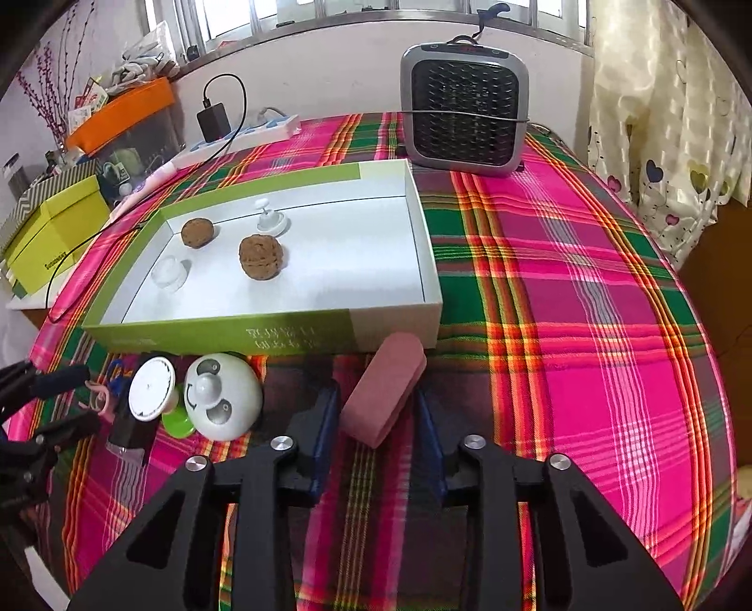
Mirror the photo across its vertical centre line. From the white dome at (223,397), which way is the pink eraser at (383,393) now, left or right? Answer: left
Moving the white dome at (223,397) away from the photo's centre by pulling: which side is the puller on, right or left? Answer: left
